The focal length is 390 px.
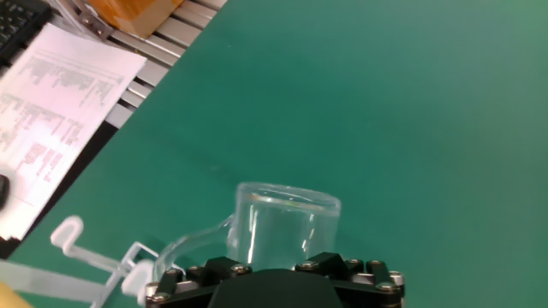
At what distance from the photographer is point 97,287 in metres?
0.416

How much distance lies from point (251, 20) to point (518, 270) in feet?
1.482

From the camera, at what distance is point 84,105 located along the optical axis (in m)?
0.557

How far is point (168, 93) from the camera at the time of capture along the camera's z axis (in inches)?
21.15

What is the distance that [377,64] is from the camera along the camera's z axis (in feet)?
1.619

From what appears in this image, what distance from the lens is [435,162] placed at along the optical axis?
16.92 inches

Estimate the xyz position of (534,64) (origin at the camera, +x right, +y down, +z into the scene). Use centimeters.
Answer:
(30.1, -11.1, 45.2)

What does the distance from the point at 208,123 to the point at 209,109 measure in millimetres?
21

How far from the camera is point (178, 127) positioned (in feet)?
1.682

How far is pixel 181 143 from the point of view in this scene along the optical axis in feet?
1.650

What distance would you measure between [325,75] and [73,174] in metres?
0.356

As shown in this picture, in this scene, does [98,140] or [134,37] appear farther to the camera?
[134,37]

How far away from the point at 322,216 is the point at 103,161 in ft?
0.989

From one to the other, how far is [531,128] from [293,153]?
0.865 ft

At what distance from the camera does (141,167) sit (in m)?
0.499

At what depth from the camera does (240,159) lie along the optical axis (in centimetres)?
47.8

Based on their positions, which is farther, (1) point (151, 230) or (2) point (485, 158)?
(1) point (151, 230)

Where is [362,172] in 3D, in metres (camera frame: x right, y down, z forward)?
(0.097, 0.015, 0.441)

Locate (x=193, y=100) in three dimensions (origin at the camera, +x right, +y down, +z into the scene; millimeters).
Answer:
(-115, -80, 525)

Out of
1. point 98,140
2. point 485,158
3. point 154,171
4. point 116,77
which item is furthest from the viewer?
point 116,77

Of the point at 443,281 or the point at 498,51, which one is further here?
the point at 498,51

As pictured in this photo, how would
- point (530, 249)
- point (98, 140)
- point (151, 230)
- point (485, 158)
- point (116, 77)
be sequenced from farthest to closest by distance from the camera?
point (116, 77)
point (98, 140)
point (151, 230)
point (485, 158)
point (530, 249)

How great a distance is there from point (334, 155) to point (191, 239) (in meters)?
0.194
